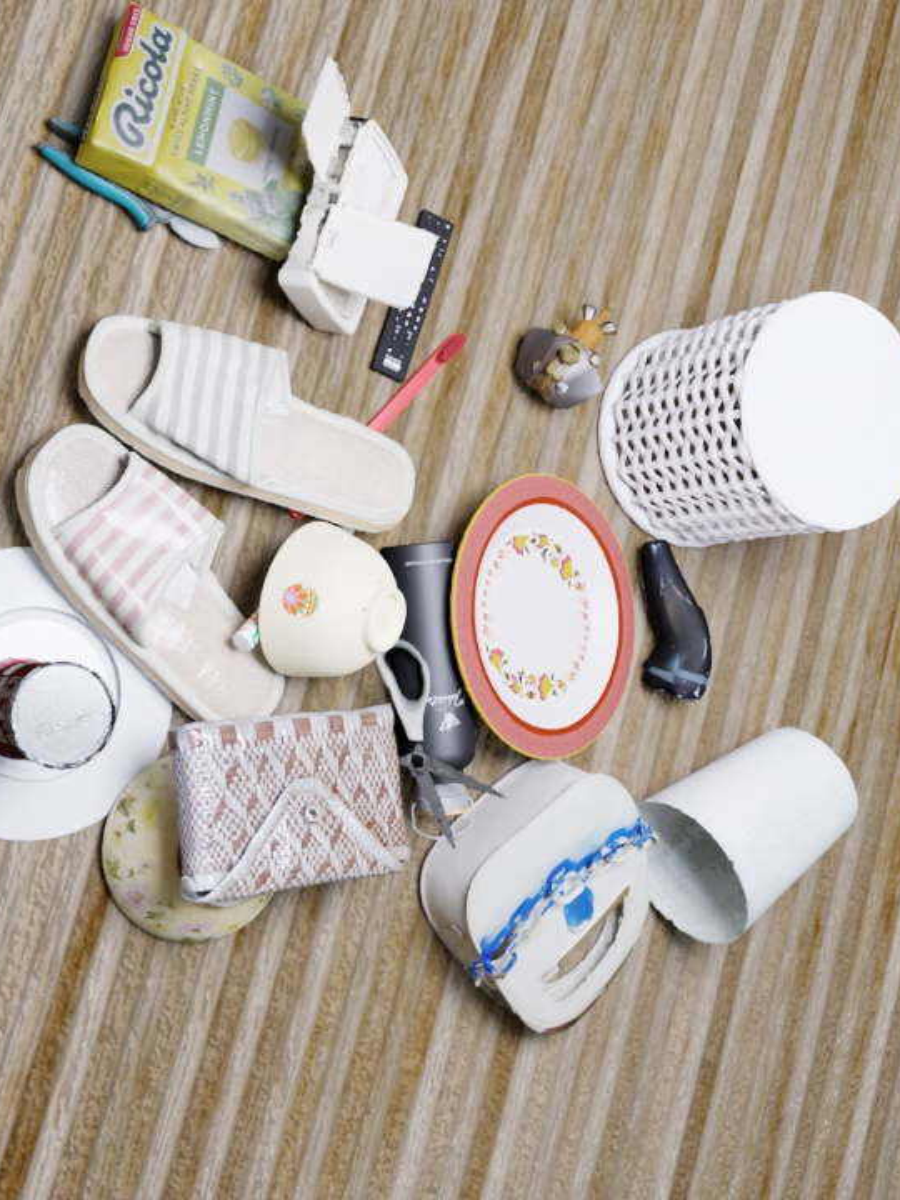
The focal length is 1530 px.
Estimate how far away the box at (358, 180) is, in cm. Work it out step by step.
Opposite edges: (334, 58), (296, 308)
Real size parallel to the image plane ≈ 18.3 cm
Apparent size = √((334 − 296)² + (308 − 58)²) = 253 px
Distance from the camera = focal length × real size / apparent size = 1530 × 18.3 / 253 = 110.7 cm
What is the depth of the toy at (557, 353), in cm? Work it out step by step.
Opposite edges: (584, 303), (584, 403)
Real size parallel to the image plane ≈ 8.2 cm
Apparent size = 403 − 303 = 100 px
Distance from the camera = focal length × real size / apparent size = 1530 × 8.2 / 100 = 125.5 cm
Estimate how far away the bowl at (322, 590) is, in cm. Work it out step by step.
Opposite edges: (330, 524), (330, 678)
Real size parallel to the image plane ≈ 11.3 cm
Apparent size = 678 − 524 = 154 px
Distance from the camera = focal length × real size / apparent size = 1530 × 11.3 / 154 = 112.3 cm
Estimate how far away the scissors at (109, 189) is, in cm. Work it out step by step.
Opposite edges: (44, 122), (208, 250)
Real size parallel to the image plane ≈ 15.2 cm
Apparent size = √((208 − 44)² + (250 − 122)²) = 208 px
Distance from the camera = focal length × real size / apparent size = 1530 × 15.2 / 208 = 111.8 cm
